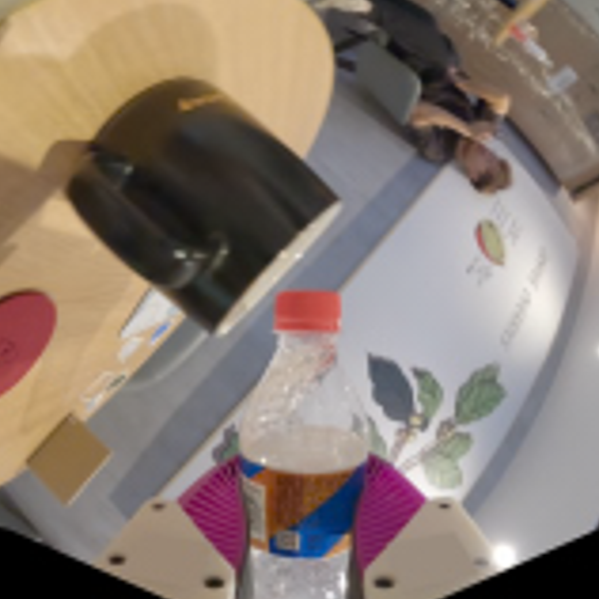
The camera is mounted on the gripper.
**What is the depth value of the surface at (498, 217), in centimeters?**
It's about 158.4 cm away.

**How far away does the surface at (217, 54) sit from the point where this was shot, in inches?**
It's 7.9 in away.

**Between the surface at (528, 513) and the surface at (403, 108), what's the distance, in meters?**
2.044 m or so.

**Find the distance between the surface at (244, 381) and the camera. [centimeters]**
125.8 cm, roughly.

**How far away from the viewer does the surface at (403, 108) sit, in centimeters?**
The surface at (403, 108) sits about 130.0 cm away.

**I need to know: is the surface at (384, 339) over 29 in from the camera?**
yes

